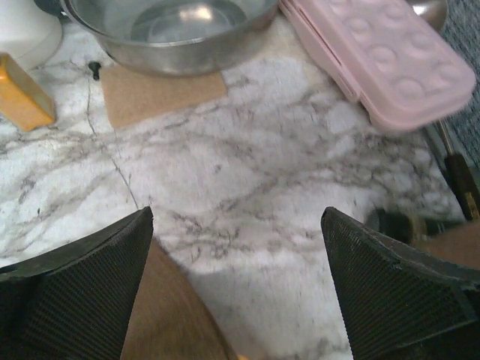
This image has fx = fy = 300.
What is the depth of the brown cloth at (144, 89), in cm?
38.3
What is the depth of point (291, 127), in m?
0.35
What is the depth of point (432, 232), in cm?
25.6
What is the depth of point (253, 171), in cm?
32.8
